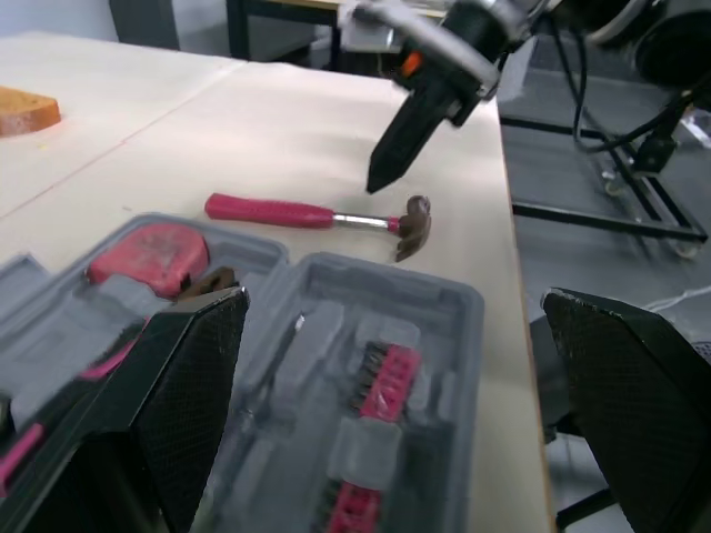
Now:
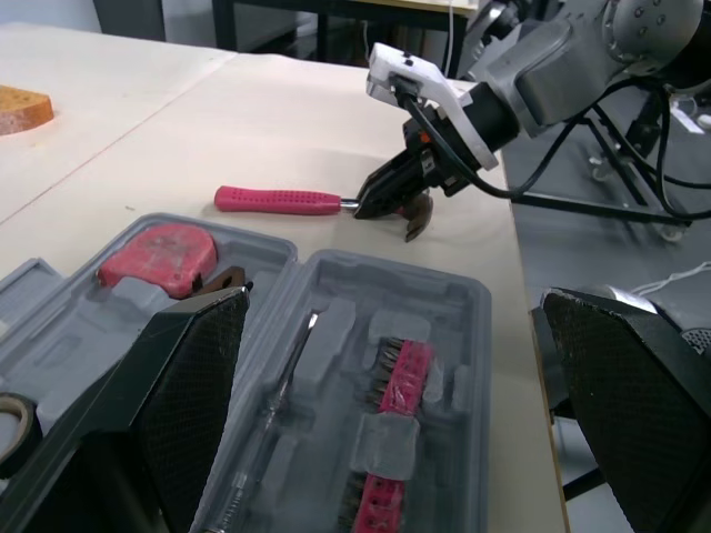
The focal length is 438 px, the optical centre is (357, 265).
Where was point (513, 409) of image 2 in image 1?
[503, 419]
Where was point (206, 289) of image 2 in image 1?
[194, 288]
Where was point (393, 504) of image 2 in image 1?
[368, 514]
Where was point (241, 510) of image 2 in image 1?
[210, 514]
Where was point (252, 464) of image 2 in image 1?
[226, 467]
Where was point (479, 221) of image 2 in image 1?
[478, 228]
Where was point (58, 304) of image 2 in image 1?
[44, 300]
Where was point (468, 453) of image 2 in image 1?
[451, 463]
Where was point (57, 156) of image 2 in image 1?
[60, 157]
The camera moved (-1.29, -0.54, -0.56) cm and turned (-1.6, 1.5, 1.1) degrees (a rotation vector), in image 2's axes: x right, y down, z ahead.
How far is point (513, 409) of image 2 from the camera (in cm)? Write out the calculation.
Same point in image 1: (503, 419)
Lens distortion: small
Without the rotation = (503, 419) rotated by (1.6, -1.5, -1.1) degrees = (492, 402)
Parallax in x = 492 − 513 = -21 px
Pixels from centre = 492 − 357 = 135 px
Depth = (focal length × move right − pixels from centre × move ahead) / parallax = (438 × (-1.29) − 135 × (-0.56)) / (-21) = (-565.02 − (-75.6)) / (-21) = -489.42 / (-21) = 23.3 cm
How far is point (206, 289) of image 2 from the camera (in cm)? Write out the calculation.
Same point in image 1: (194, 288)
Lens distortion: small
Without the rotation = (194, 288) rotated by (1.6, -1.5, -1.1) degrees = (181, 279)
Parallax in x = 181 − 206 = -25 px
Pixels from centre = 181 − 357 = -176 px
Depth = (focal length × move right − pixels from centre × move ahead) / parallax = (438 × (-1.29) − (-176) × (-0.56)) / (-25) = (-565.02 − 98.56) / (-25) = -663.58 / (-25) = 26.5 cm
